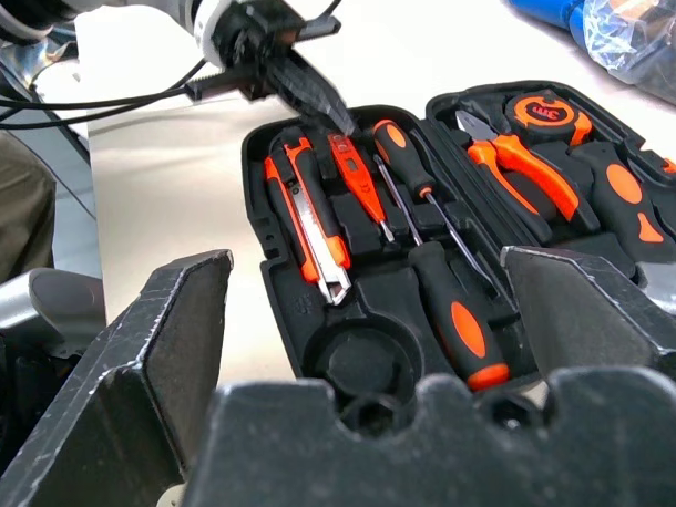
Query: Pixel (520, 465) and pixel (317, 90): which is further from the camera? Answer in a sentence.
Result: Between pixel (520, 465) and pixel (317, 90), the one lying at greater depth is pixel (317, 90).
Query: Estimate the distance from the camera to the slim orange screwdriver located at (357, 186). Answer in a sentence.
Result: The slim orange screwdriver located at (357, 186) is at a depth of 29.9 cm.
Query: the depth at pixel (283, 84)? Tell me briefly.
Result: Pixel (283, 84) sits 29.2 cm from the camera.
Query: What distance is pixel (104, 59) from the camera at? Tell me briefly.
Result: By my estimate, pixel (104, 59) is 46.7 cm from the camera.
